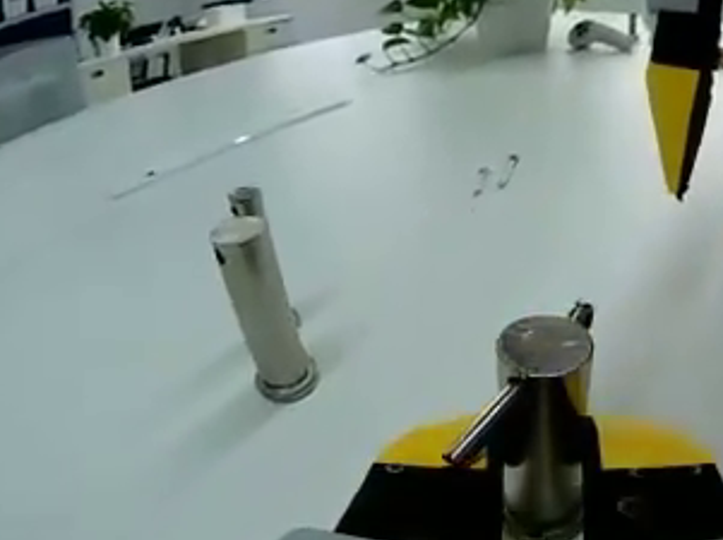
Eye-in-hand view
Operator: So how far away from us is the spot at pixel (481, 219) in this picture, in centimetres? Number only.
Robot: 28.0
Operator: If I drew a straight line from the spot at pixel (616, 78) to the spot at pixel (440, 222), how long would it be, in centimetres? Number only.
Robot: 45.9
Operator: Compare the depth of the spot at pixel (255, 123) and the spot at pixel (712, 186). Which is farther?
Robot: spot at pixel (255, 123)
